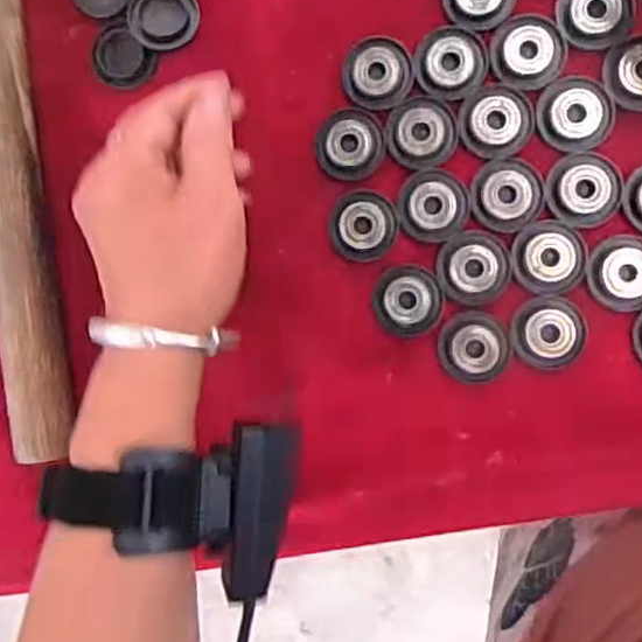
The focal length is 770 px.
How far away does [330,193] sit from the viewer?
1.205 feet

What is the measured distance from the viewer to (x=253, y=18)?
1.169ft

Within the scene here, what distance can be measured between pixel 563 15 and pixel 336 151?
4.65 inches

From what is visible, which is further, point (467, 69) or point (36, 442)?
point (36, 442)

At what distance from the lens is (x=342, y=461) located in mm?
378

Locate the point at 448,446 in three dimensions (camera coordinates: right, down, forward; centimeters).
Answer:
(6.1, 5.8, 37.3)

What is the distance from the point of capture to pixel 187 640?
1.000 feet

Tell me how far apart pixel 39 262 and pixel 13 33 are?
0.109 metres

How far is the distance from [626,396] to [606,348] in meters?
0.024

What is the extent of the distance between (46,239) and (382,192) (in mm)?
164

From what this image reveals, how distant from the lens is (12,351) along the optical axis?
0.379 meters

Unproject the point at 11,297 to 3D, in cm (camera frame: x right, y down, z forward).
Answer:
(-14.6, -1.3, 37.4)

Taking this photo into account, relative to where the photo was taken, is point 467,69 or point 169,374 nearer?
point 169,374

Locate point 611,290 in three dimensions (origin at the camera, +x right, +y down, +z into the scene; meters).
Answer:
(0.129, -0.014, 0.336)

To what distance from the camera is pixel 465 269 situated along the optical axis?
1.138 ft

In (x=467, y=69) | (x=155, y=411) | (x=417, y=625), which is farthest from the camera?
(x=417, y=625)

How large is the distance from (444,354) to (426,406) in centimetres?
2.9

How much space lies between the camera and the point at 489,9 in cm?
33.0

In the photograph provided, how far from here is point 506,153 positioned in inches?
13.29

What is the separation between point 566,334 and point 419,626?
0.965m

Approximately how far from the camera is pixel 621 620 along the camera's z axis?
0.983ft

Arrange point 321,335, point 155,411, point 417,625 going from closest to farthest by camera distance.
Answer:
point 155,411, point 321,335, point 417,625

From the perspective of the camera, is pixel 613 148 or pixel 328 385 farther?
pixel 328 385
